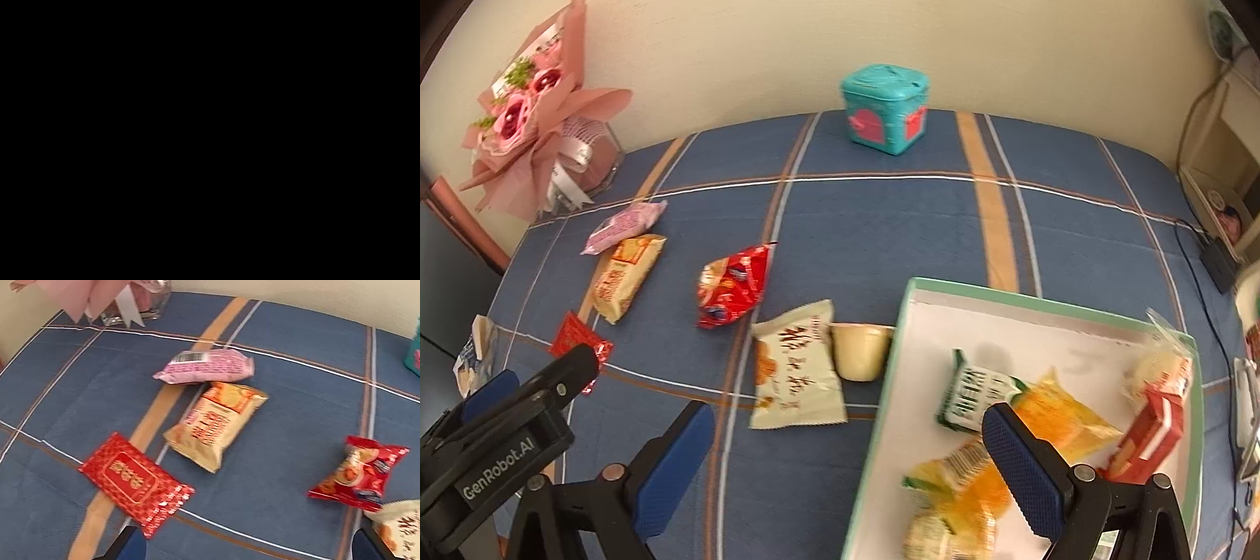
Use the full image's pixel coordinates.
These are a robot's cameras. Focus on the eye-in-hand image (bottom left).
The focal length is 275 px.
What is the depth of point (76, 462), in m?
0.257
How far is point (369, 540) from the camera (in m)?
0.094
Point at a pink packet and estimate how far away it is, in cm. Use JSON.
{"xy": [204, 366], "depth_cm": 27.2}
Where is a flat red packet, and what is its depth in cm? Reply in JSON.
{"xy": [135, 481], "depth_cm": 23.9}
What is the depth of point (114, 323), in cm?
39.5
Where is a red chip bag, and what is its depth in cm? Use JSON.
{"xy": [360, 472], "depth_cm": 20.9}
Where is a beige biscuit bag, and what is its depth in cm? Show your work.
Position in the image: (216, 425)
Endpoints: (194, 404), (237, 434)
Apparent size = √((237 - 194)² + (434 - 404)²) = 52 px
Physical size ≈ 5.0 cm
Depth = focal length · physical size / apparent size = 275 · 5.0 / 52 = 26.4 cm
